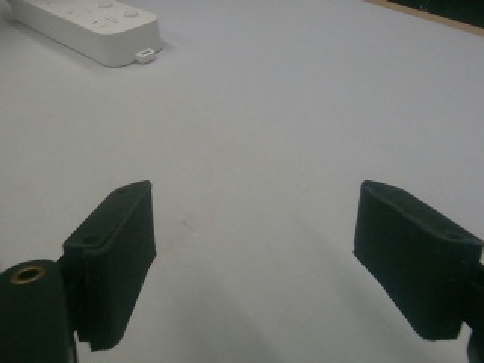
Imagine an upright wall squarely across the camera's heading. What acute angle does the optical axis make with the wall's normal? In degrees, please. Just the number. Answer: 44
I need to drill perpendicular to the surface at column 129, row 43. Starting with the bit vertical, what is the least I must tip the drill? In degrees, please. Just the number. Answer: 85
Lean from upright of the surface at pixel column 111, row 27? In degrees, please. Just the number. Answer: 87
